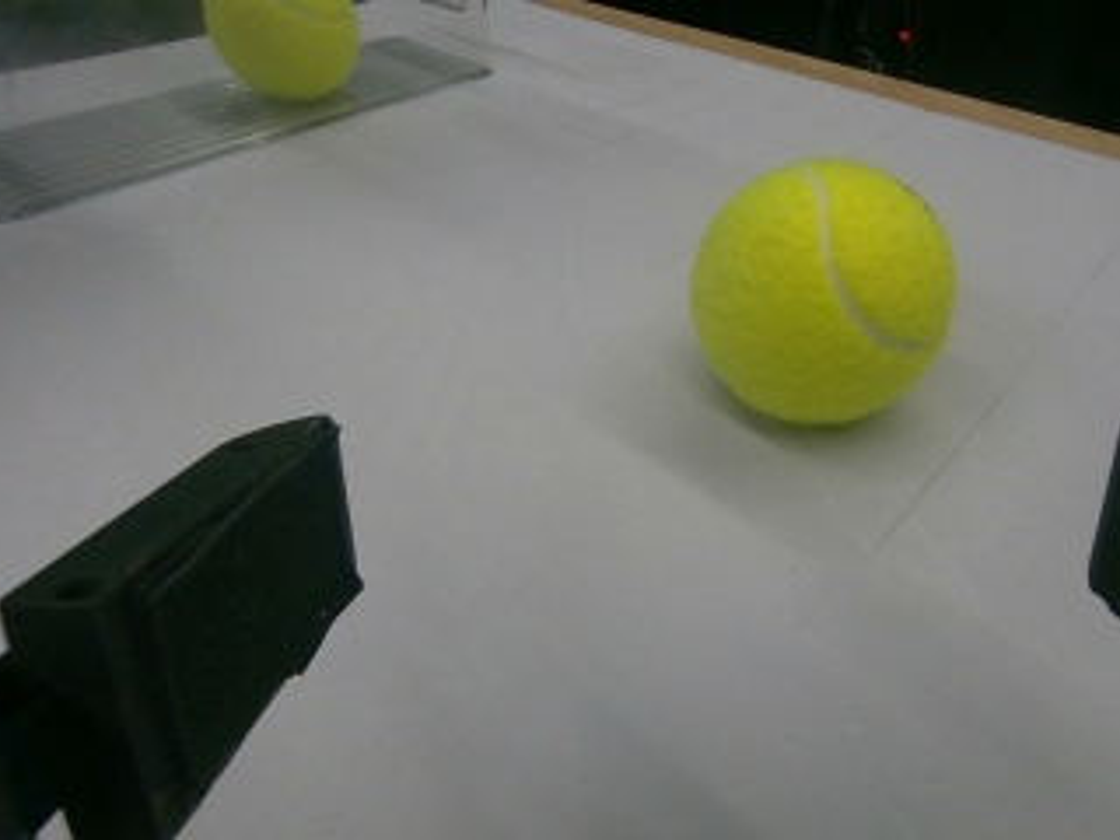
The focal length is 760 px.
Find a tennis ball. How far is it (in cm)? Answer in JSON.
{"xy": [824, 267], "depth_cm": 16.5}
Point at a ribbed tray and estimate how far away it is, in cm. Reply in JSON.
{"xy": [61, 159], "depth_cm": 29.9}
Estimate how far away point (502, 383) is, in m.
0.218
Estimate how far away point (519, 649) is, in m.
0.154
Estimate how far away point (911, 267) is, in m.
0.163
